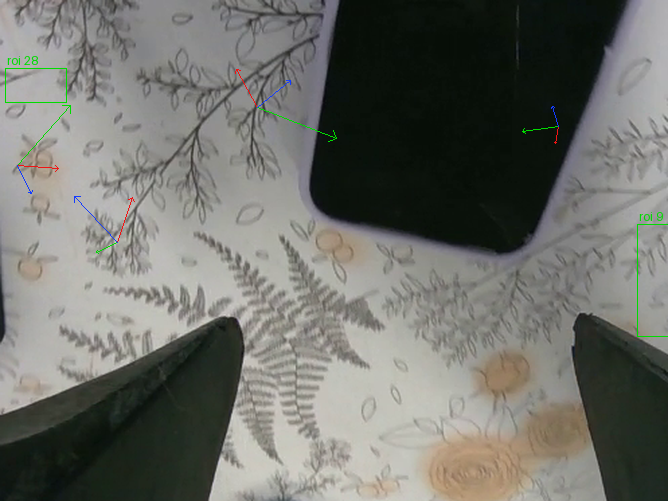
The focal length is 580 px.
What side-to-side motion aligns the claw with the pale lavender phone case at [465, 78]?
1.6 centimeters to the right

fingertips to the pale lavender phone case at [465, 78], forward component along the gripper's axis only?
about 5.5 centimeters

